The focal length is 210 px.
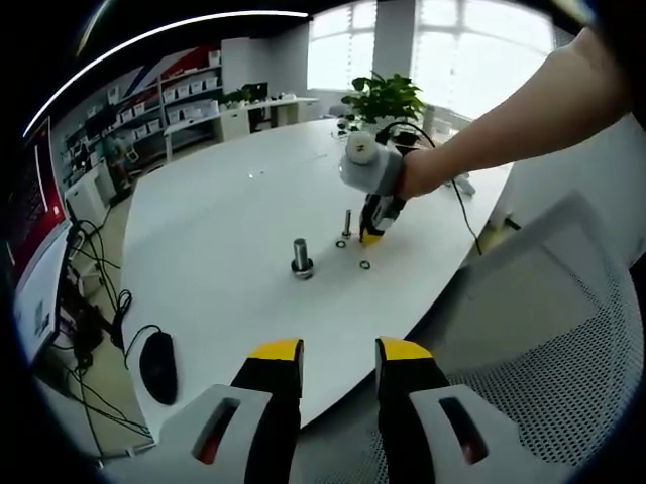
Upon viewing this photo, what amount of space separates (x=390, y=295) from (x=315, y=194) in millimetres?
324

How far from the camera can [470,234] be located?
0.44m

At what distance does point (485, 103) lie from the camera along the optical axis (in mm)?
1650

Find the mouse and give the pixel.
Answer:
[155,367]

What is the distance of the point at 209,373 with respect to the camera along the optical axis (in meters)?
0.21

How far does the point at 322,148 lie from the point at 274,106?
322.2 cm

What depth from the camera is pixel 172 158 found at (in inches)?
120.39

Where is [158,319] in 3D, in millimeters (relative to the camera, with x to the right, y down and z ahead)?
(-298, 124, 252)

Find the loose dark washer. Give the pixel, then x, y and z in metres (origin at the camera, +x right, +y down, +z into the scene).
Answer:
(364, 265), at (0.050, 0.034, 0.362)

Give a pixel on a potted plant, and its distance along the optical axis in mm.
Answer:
[383,99], 812 mm

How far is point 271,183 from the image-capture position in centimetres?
57.3

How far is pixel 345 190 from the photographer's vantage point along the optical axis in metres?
0.55

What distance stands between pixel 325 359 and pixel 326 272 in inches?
5.70

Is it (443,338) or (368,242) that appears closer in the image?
(443,338)

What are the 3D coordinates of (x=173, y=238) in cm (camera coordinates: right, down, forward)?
(-37.9, -1.7, 39.3)

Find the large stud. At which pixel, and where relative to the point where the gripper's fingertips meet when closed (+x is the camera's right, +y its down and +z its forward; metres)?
(301, 256), offset (-0.048, -0.034, 0.185)

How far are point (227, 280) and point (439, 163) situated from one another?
0.37 metres

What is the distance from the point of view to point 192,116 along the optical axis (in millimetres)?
2334

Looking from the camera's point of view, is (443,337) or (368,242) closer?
(443,337)

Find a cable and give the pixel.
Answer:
(463, 209)

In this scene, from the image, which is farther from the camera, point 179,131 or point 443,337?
point 179,131

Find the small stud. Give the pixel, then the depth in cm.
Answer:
(347, 223), 39.5 cm

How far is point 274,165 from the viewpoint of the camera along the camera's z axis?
0.67m
